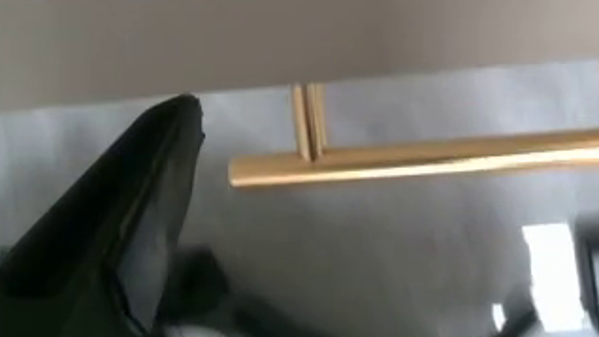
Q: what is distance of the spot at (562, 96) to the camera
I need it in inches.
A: 22.8 in
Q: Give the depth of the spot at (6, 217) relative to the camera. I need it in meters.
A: 0.716 m
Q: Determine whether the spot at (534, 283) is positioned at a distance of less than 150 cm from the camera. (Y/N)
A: Y
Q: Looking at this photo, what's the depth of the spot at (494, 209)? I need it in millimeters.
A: 612 mm
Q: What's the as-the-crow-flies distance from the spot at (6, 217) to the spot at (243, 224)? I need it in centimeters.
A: 25.8 cm
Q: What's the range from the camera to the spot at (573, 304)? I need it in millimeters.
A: 627 mm
